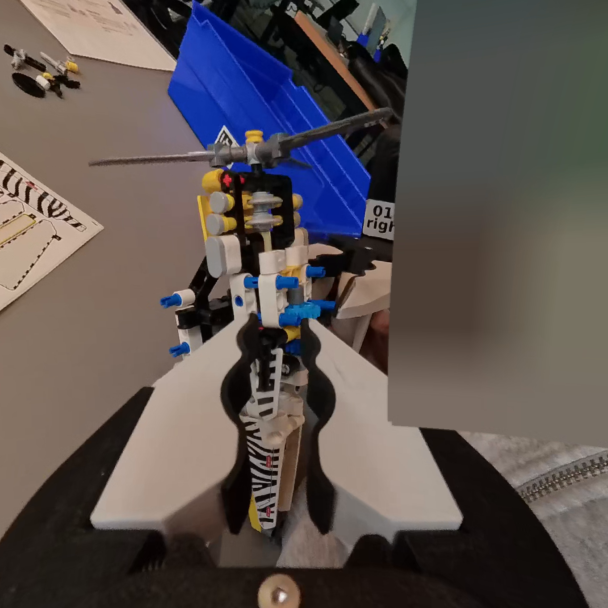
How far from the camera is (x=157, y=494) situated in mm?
62

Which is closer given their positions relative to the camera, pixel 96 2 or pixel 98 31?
pixel 98 31

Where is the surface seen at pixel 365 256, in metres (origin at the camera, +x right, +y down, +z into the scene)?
(0.044, -0.032, 0.272)

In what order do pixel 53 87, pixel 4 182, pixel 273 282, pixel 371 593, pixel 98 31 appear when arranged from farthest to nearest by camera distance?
pixel 98 31 > pixel 53 87 > pixel 4 182 > pixel 273 282 > pixel 371 593

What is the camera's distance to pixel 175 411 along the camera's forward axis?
0.08 m

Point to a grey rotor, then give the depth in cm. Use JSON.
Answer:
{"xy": [255, 150], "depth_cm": 15.4}

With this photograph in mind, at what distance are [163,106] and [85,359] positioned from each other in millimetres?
394

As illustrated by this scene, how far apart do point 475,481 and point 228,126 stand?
18.94 inches

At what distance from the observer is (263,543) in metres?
0.21

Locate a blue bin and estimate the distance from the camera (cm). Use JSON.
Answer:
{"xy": [255, 96], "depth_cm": 43.0}

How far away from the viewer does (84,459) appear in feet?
0.23

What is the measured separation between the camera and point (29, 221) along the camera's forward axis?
24.7 cm

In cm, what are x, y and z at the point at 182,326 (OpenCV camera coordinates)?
(-5.5, 1.1, 15.8)

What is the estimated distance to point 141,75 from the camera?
0.49m

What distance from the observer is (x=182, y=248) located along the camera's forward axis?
13.42 inches

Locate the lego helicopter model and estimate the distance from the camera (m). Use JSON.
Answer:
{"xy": [249, 249], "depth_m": 0.156}

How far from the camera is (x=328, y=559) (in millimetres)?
186

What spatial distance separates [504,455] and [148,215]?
1.081 ft

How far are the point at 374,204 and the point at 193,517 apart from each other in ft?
0.92
